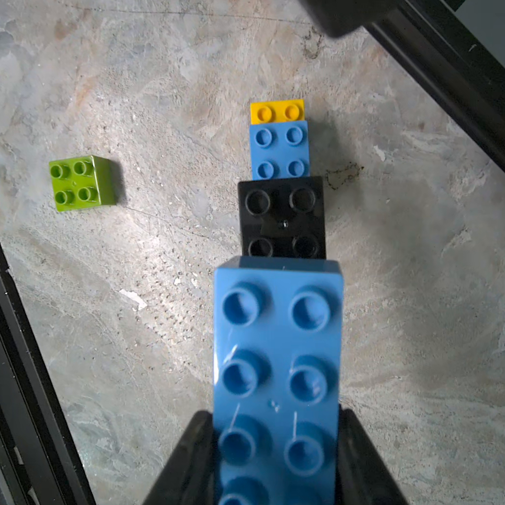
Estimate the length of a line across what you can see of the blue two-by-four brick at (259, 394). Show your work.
Real span ≈ 2.8 cm
Edges: (214, 393), (338, 398)
Apparent span = sqrt((338 - 214)^2 + (398 - 393)^2) = 124 px
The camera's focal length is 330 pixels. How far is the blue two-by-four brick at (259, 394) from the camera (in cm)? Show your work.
Distance = focal length * real span / apparent span = 330 * 2.8 / 124 = 7.5 cm
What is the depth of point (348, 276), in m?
0.243
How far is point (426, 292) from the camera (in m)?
0.243
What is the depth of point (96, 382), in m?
0.263
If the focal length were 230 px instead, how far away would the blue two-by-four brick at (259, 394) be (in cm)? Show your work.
Distance = focal length * real span / apparent span = 230 * 2.8 / 124 = 5.2 cm
